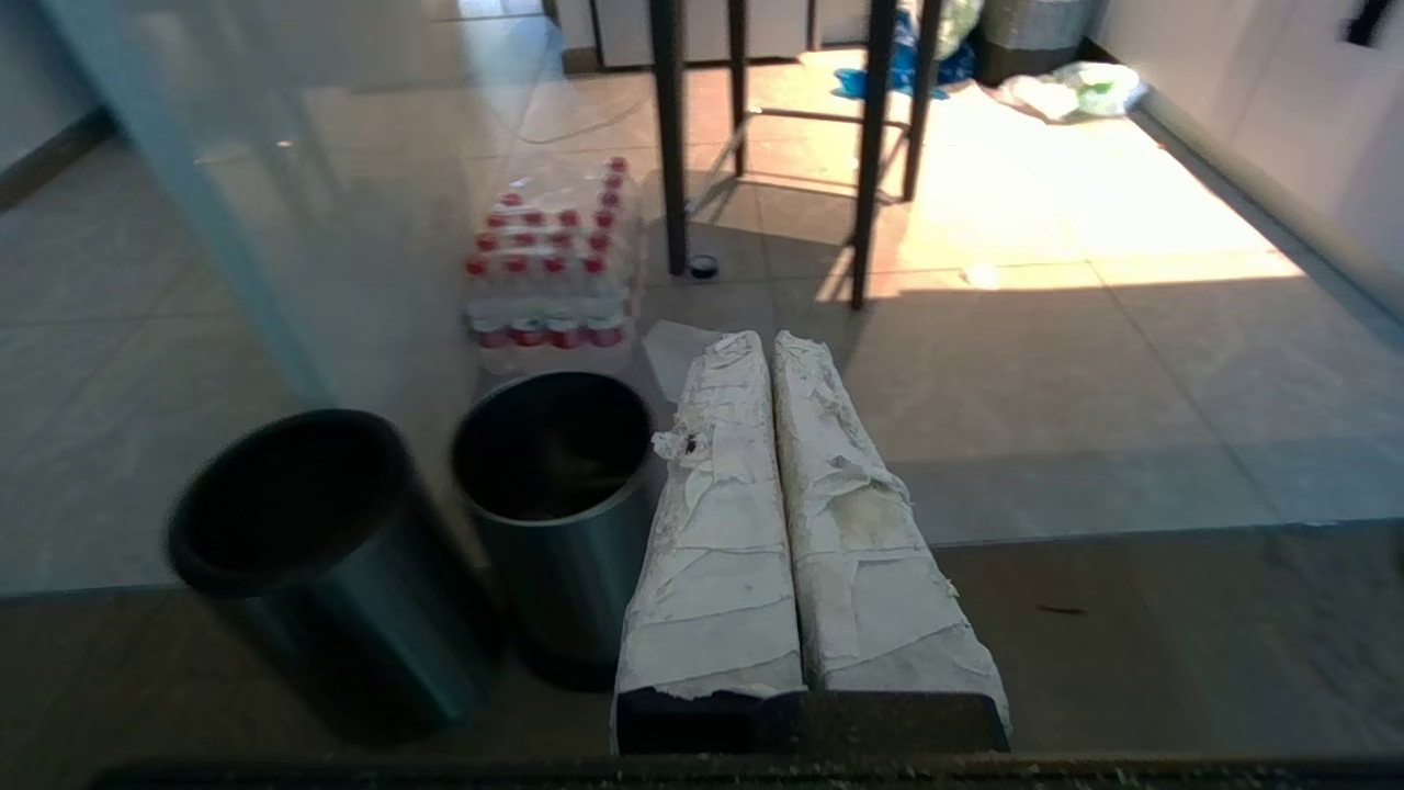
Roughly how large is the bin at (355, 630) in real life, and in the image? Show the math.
Real size ≈ 36.1 cm
Edge pixels: (249, 435), (414, 737)
Size in the image = √((414 − 249)² + (737 − 435)²) = 344 px
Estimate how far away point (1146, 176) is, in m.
1.579
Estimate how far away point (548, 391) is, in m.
0.748
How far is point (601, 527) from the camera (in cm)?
62.4
